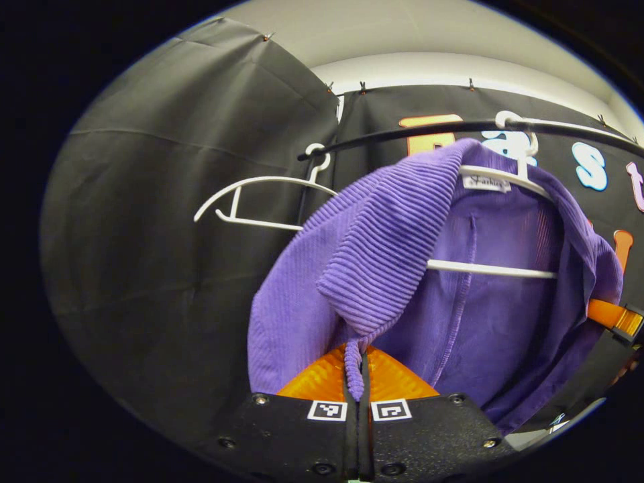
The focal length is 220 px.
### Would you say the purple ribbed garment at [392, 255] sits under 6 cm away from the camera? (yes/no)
no

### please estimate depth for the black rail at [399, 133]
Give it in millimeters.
Maybe 124 mm.

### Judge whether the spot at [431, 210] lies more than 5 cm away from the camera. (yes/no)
yes

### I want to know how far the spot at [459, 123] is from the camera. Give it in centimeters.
9.0 cm.

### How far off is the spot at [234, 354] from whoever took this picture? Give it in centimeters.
That's 27.3 cm.

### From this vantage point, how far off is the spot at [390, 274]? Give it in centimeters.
The depth is 7.6 cm.

